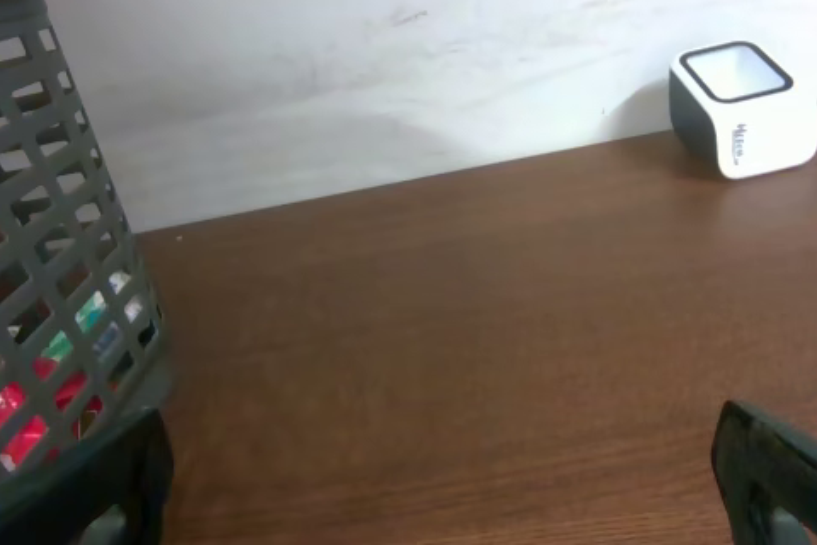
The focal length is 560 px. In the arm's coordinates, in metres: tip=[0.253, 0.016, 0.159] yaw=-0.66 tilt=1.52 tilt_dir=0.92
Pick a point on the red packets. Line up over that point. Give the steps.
Red packets: pixel (24, 438)
Where the gripper would land: below the image
Gap right in the image ≈ -0.233 m
Gap up in the image ≈ 0.121 m
Image right, in the arm's axes = (cos(yaw), sin(yaw)) = (cos(-0.66), sin(-0.66)) = (0.790, -0.613)
Image up, in the arm's axes = (-sin(yaw), cos(yaw)) = (0.613, 0.790)
Move = gap right × image right + gap up × image up = -0.233 × (0.790, -0.613) + 0.121 × (0.613, 0.790) = (-0.110, 0.238) m
Goal = tip + move = (0.253, 0.016) + (-0.110, 0.238) = (0.143, 0.254) m
Distance to move = √((-0.110)² + 0.238²) = 0.262 m
Already lined up (within 0.02 m)? 0.262 ≥ 0.02, so no
